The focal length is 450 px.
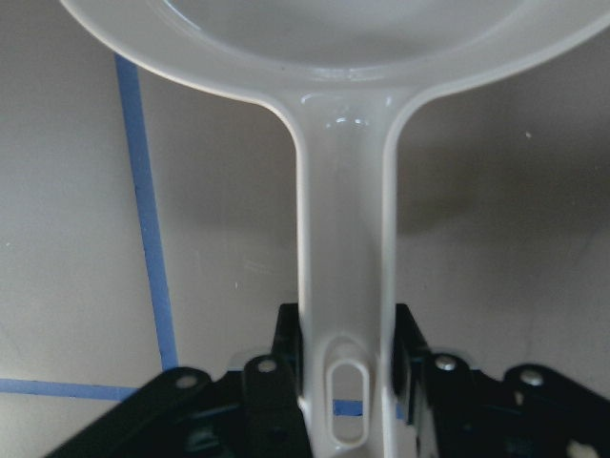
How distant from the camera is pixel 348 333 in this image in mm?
156

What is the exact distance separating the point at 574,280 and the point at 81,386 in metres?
0.270

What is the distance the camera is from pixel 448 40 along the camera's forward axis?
182mm

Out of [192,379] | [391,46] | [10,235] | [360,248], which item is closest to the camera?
[192,379]

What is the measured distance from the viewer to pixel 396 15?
18.2cm

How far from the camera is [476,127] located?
194 mm

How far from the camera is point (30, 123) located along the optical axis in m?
0.215

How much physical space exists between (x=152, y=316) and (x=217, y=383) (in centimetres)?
14.7

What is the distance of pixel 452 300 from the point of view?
8.63 inches

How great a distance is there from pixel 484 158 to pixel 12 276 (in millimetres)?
249

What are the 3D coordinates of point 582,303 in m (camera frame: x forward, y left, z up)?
(0.213, -0.129, -0.037)

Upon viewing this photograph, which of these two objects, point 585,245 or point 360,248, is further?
point 585,245

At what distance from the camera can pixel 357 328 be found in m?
0.155

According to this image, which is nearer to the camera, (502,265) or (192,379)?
(192,379)

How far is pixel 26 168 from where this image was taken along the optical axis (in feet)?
0.728

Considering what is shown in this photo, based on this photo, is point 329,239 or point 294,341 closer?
point 294,341

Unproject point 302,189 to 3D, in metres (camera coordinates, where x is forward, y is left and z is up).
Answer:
(0.155, 0.004, 0.013)

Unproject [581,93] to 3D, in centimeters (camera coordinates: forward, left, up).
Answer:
(18.6, -11.3, 5.6)

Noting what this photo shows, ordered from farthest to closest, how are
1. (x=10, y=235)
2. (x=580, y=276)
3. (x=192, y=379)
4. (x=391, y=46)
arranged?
(x=10, y=235) → (x=580, y=276) → (x=391, y=46) → (x=192, y=379)

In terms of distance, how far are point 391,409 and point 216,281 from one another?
0.115 metres

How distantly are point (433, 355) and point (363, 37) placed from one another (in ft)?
0.433

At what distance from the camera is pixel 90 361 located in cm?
25.2

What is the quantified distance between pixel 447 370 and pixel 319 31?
143mm
